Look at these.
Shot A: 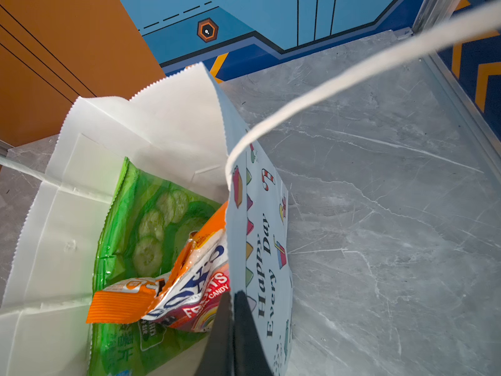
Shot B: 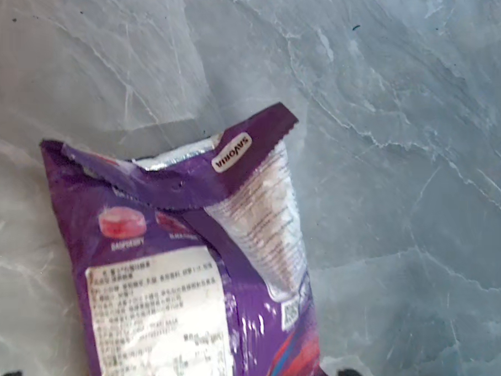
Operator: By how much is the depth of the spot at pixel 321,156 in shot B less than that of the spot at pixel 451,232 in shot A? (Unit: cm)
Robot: 5.8
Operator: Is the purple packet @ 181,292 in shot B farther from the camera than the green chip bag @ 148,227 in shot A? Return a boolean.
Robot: false
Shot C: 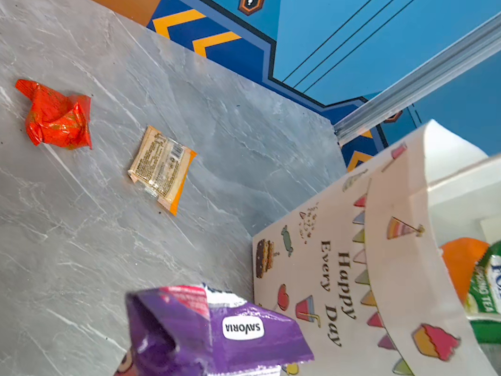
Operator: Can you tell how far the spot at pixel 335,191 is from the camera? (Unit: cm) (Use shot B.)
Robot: 27.4
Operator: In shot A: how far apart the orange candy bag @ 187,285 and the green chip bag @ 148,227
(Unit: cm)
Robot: 7.5
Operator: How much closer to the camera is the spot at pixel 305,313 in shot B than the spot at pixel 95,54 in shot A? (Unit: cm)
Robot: 25.2
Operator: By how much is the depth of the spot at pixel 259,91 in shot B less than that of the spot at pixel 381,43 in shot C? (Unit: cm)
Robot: 50.0
